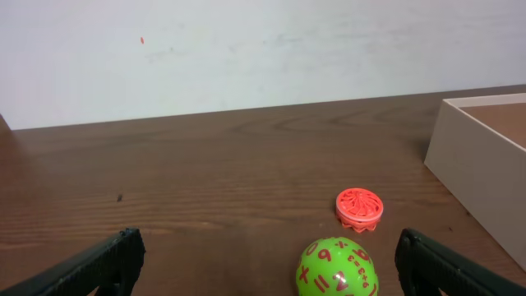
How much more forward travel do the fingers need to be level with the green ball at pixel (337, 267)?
68 mm
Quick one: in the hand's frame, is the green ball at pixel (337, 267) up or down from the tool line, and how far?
Down: 95 mm
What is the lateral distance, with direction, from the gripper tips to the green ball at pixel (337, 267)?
Right: 54 mm
